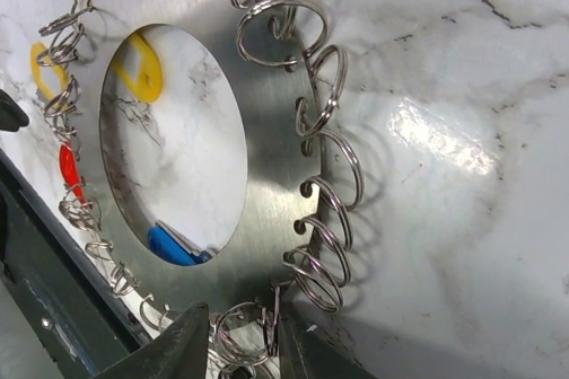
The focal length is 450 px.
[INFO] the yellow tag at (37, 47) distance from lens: 231 millimetres
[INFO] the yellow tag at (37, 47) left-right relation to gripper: Left
